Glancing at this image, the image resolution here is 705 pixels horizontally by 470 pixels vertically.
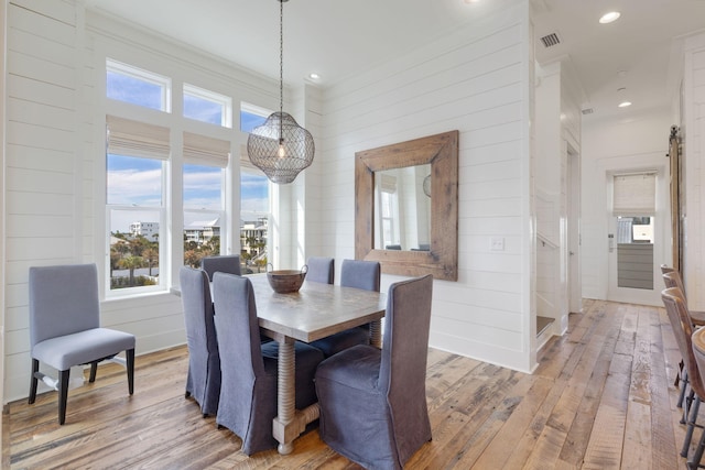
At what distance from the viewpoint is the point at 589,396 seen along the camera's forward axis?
2.68 metres

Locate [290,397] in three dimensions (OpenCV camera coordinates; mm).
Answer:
(-372, 974, 2080)

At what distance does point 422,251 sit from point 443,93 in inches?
66.8

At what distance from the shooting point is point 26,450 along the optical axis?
80.9 inches

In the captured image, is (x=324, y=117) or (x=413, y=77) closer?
(x=413, y=77)

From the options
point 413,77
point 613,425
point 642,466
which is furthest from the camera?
point 413,77

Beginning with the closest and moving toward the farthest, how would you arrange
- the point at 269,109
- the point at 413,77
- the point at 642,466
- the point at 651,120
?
the point at 642,466
the point at 413,77
the point at 269,109
the point at 651,120

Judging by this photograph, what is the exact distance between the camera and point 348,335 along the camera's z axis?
9.02ft

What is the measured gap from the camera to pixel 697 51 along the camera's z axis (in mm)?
3535

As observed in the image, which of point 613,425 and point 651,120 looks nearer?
point 613,425

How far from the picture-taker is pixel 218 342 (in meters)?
2.28

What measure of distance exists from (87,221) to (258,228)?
1.92 meters

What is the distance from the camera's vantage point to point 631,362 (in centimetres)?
332

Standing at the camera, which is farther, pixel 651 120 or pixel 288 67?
pixel 651 120

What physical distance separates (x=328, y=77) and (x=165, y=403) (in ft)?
13.2

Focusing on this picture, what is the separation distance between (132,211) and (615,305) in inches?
273

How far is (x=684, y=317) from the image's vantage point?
6.22 feet

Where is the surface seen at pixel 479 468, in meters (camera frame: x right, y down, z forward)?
(0.70, 1.29, 1.93)

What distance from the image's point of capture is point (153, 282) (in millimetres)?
3705

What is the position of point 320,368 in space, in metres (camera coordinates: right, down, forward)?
(-0.20, 0.82, 2.15)

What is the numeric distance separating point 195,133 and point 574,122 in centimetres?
497

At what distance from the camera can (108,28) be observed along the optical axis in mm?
3289

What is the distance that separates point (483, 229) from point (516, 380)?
1371 millimetres
